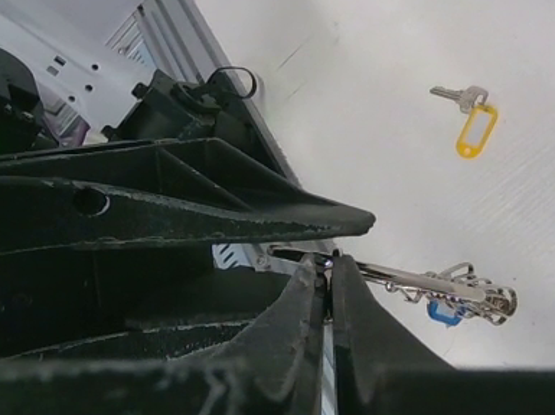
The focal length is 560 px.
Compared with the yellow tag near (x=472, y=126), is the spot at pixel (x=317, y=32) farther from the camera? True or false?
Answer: true
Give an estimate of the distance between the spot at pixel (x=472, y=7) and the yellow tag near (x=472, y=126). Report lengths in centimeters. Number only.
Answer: 11.3
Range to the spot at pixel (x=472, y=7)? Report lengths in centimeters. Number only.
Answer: 48.5
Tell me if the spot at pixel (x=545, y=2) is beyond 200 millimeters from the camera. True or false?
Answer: true
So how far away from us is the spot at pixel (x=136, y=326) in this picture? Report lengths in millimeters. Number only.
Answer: 170
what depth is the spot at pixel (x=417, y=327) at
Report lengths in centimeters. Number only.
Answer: 45.2
